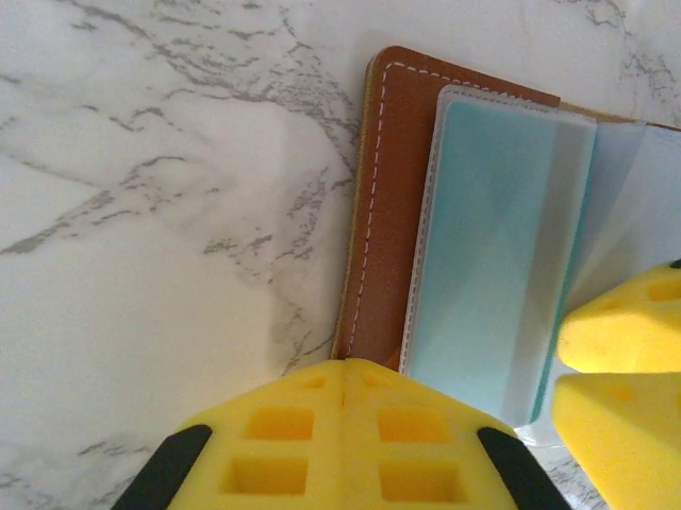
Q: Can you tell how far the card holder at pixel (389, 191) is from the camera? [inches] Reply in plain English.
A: Relative to the camera, the card holder at pixel (389, 191) sits at a depth of 3.4 inches.
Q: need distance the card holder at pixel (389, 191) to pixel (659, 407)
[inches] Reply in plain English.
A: The card holder at pixel (389, 191) and pixel (659, 407) are 2.6 inches apart.
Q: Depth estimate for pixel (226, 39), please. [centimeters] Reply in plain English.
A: The camera sees pixel (226, 39) at a depth of 6.7 centimeters.
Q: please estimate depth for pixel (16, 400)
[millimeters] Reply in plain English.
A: From the viewpoint of this photo, pixel (16, 400) is 64 millimeters away.
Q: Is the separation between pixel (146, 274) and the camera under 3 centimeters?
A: no
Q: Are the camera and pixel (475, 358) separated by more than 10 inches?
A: no
